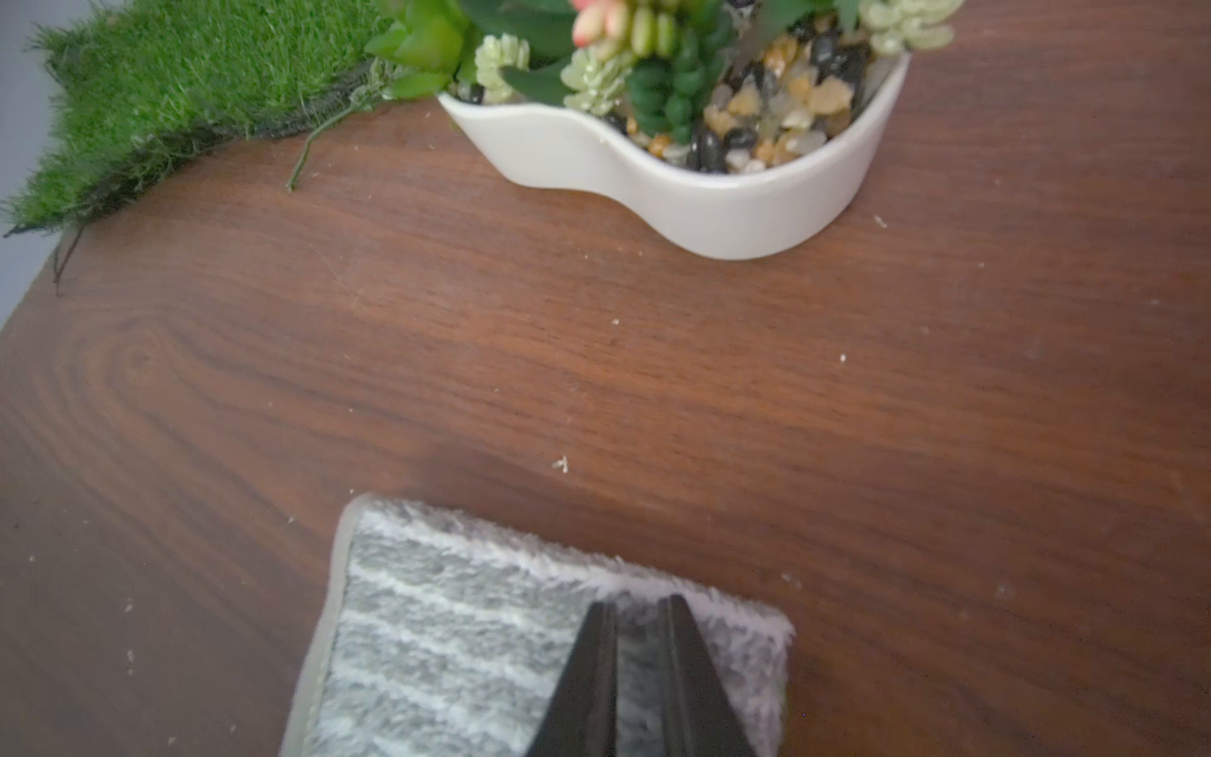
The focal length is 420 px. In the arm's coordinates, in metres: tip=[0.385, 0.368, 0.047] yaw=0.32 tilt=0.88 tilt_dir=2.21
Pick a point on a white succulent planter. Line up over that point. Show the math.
White succulent planter: at (688, 190)
Spot straight below the gripper: (625, 620)
Error right in the image ~ 0.023 m
Error up in the image ~ 0.096 m
Image right, in the arm's axes = (cos(yaw), sin(yaw)) = (cos(0.32), sin(0.32)) = (0.949, 0.315)
Image up, in the arm's axes = (-sin(yaw), cos(yaw)) = (-0.315, 0.949)
Move = error right * image right + error up * image up = 0.023 * (0.949, 0.315) + 0.096 * (-0.315, 0.949) = (-0.008, 0.098) m
Target = tip + move = (0.385, 0.368) + (-0.008, 0.098) = (0.377, 0.466) m
Length of the move = sqrt((-0.008)**2 + 0.098**2) = 0.098 m
Lined up already (within 0.02 m)? 0.098 >= 0.02, so no
